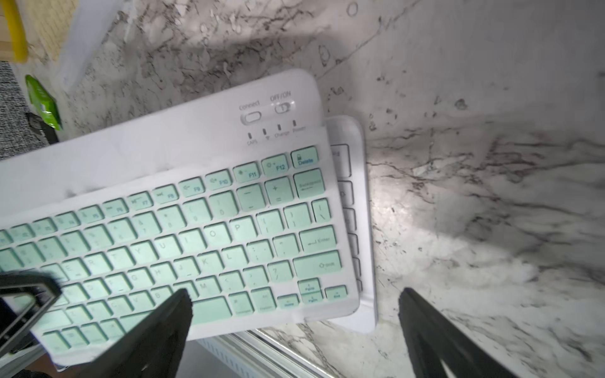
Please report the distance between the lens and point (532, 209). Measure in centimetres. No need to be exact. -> 9 centimetres
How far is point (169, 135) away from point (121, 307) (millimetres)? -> 121 millimetres
